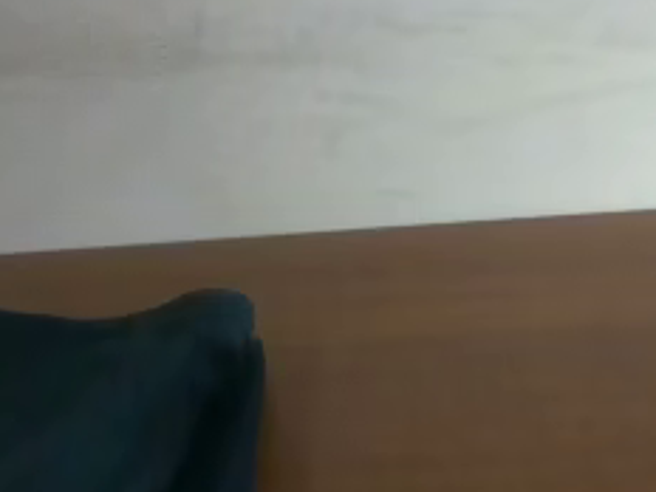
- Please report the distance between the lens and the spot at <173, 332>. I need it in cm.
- approximately 43.9cm
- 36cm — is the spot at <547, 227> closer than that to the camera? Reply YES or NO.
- NO
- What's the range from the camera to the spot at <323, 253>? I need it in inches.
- approximately 24.0in
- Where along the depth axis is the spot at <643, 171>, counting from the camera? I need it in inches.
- approximately 23.7in
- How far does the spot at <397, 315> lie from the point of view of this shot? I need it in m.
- approximately 0.521m
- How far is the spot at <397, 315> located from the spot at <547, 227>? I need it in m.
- approximately 0.143m
